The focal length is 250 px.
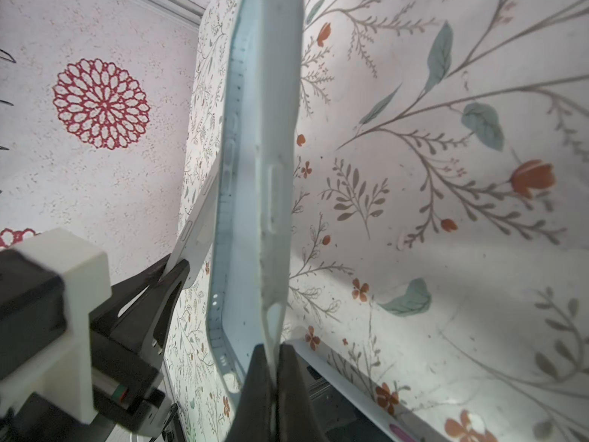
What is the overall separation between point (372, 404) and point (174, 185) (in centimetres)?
60.5

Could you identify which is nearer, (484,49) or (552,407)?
(552,407)

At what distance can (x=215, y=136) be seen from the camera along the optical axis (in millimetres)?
386

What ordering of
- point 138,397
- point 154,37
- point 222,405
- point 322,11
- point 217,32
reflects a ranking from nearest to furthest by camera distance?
1. point 138,397
2. point 322,11
3. point 222,405
4. point 217,32
5. point 154,37

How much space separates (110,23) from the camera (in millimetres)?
491

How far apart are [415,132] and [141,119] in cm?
60.8

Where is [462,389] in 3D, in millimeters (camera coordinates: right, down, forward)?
(67, 63, 108)

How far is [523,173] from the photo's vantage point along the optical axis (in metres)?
0.099

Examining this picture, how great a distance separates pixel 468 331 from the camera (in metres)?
0.108

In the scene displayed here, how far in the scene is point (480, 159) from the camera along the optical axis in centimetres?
10.9

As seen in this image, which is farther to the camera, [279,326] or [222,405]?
[222,405]

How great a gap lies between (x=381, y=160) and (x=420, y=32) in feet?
0.201

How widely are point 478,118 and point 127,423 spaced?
0.219 meters

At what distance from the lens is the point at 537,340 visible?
9.3cm

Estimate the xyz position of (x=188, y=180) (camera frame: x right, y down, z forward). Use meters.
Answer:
(-0.224, -0.079, 0.513)

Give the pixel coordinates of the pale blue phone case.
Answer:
(259, 152)

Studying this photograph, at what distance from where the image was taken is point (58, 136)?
464mm

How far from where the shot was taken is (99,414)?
129 millimetres
